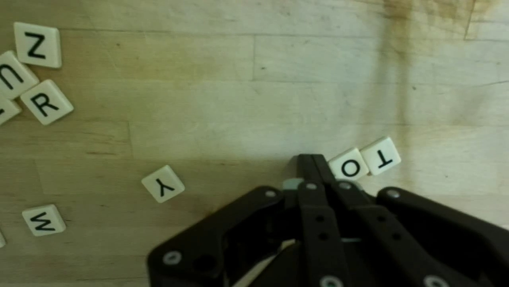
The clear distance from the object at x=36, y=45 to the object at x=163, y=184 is 71 mm.
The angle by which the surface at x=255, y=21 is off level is 0 deg.
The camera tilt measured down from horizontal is 68 deg.
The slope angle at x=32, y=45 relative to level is 2 deg.
